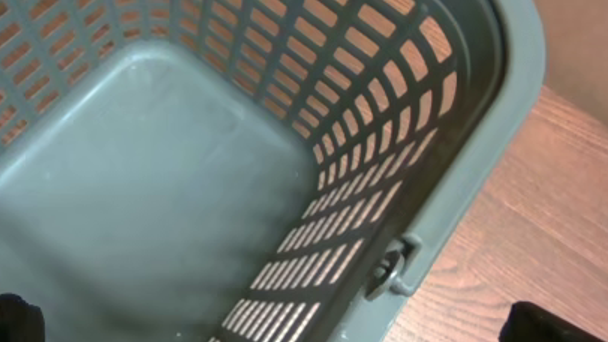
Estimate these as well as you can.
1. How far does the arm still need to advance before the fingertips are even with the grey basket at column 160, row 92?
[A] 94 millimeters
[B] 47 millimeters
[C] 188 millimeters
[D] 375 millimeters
D
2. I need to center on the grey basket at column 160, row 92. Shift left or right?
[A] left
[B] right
A
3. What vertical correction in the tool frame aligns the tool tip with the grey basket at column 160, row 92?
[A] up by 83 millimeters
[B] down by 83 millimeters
B
